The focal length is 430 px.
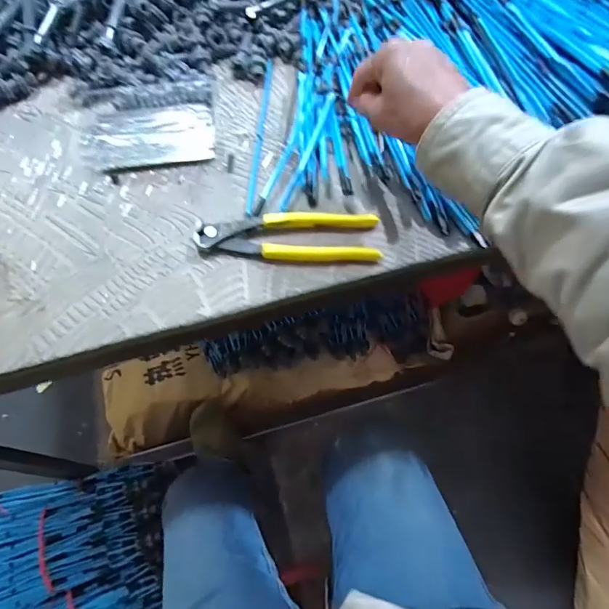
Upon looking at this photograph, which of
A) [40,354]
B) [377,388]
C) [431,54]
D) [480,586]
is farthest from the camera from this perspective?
[377,388]

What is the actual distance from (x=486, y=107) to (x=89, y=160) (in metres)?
0.377

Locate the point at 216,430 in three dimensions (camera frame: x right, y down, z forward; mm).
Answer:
(-189, 272, 919)

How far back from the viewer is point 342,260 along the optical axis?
386mm

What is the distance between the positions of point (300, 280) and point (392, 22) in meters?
0.305

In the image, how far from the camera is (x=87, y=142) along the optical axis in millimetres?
447

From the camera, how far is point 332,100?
0.432m

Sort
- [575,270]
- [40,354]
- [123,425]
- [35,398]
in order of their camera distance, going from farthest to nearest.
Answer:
1. [35,398]
2. [123,425]
3. [40,354]
4. [575,270]

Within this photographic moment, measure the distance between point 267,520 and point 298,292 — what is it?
2.507 ft

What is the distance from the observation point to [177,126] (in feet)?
1.505

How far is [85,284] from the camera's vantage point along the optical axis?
1.234ft

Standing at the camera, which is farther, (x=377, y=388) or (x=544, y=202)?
(x=377, y=388)

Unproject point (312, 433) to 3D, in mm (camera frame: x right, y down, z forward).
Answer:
(20, 316, 1044)

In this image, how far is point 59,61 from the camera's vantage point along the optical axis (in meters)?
0.488

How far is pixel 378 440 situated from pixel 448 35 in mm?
866

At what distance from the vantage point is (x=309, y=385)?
958 mm

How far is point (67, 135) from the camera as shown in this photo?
453mm

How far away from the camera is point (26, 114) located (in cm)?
47.2

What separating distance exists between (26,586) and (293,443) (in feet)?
1.833

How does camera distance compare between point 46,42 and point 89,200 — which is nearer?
point 89,200

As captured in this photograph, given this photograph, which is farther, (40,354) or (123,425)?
(123,425)

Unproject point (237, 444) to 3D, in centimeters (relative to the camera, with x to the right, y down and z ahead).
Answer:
(-14.7, 30.7, 93.4)
